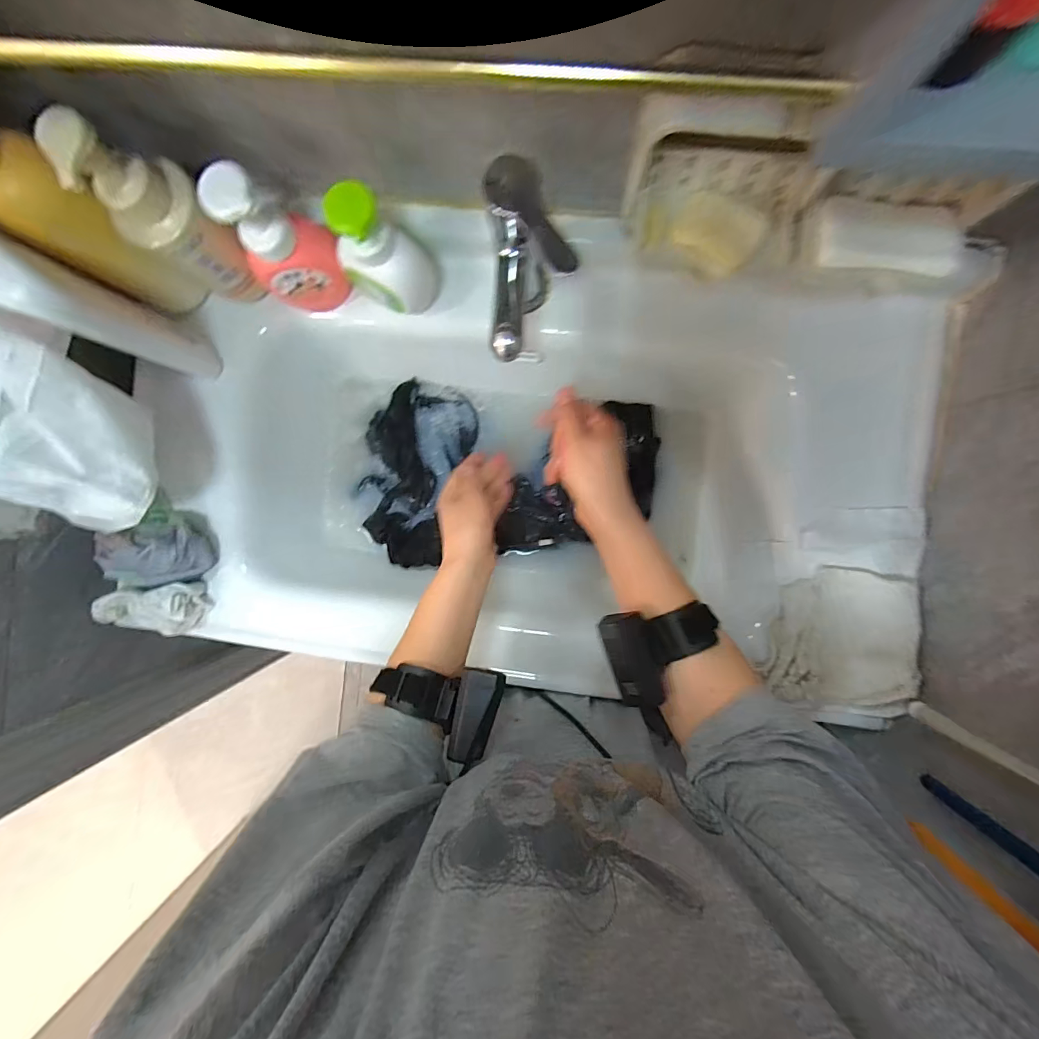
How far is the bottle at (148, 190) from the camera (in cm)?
39.4
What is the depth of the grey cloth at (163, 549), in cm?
49.9
